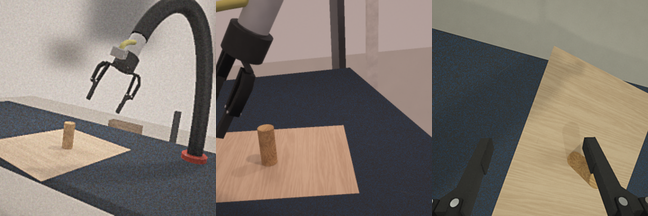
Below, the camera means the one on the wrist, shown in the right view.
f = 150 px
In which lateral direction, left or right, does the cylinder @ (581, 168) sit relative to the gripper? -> Right
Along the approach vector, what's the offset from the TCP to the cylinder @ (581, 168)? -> 0.091 meters
